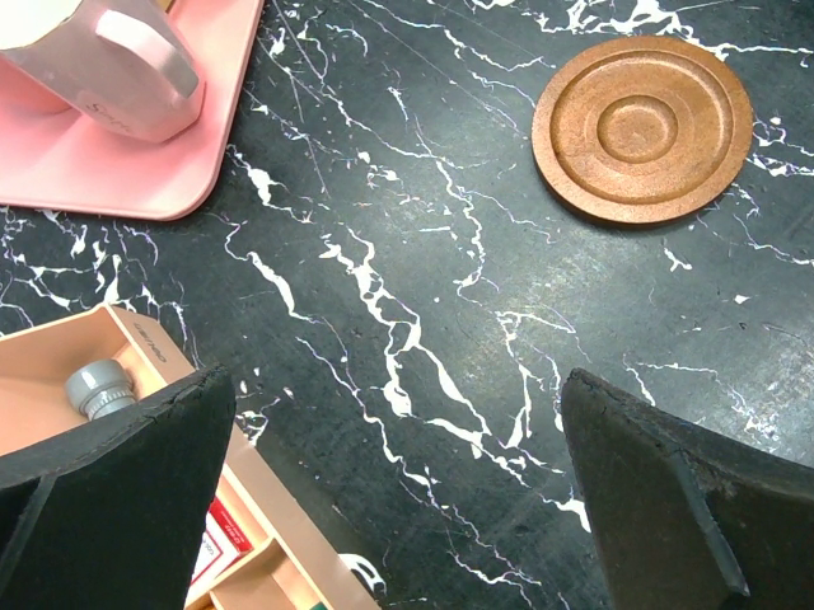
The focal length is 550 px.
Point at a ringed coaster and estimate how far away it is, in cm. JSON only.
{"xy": [641, 132], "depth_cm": 29.0}
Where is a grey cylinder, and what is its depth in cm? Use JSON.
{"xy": [98, 384], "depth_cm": 30.7}
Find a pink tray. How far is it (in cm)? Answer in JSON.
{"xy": [48, 162], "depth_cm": 38.9}
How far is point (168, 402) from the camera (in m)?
0.110
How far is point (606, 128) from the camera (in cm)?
29.6
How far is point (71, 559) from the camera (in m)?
0.076
